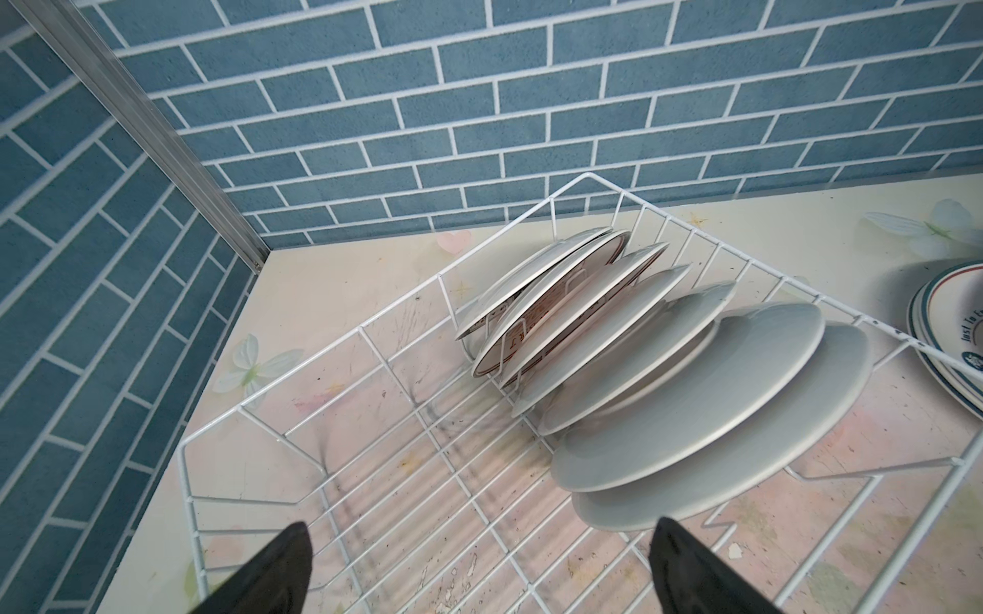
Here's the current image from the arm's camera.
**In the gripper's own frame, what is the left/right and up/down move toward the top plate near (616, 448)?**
Right: 81 millimeters; down: 54 millimeters

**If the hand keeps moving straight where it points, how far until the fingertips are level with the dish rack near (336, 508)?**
About 172 millimeters

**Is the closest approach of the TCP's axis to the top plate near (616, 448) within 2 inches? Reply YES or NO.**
NO

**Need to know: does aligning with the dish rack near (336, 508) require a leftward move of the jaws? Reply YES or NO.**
YES

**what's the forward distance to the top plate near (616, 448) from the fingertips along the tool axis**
About 86 millimeters

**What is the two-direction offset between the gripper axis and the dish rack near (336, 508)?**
Left: 135 millimeters; down: 204 millimeters

